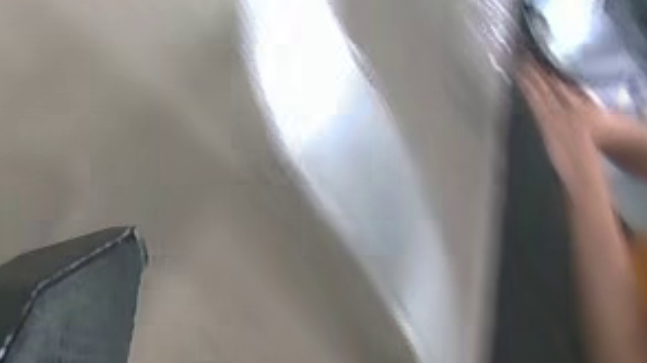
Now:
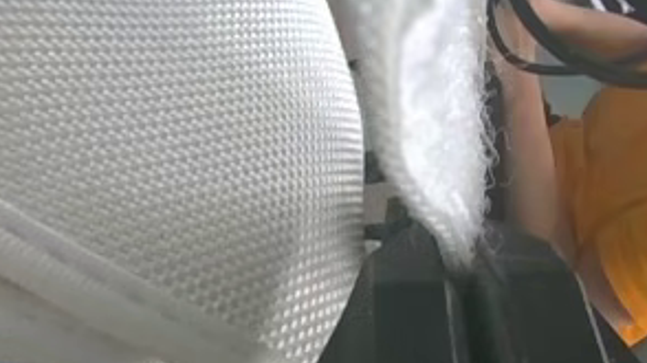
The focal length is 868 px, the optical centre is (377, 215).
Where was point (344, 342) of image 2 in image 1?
on the gripper
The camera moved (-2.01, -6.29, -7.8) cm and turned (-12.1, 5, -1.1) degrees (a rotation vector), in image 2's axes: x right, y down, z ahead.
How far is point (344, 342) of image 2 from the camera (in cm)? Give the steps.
Match in image 1: it moves with the camera, so can't triangulate
Depth by eye ≈ 7.1 cm
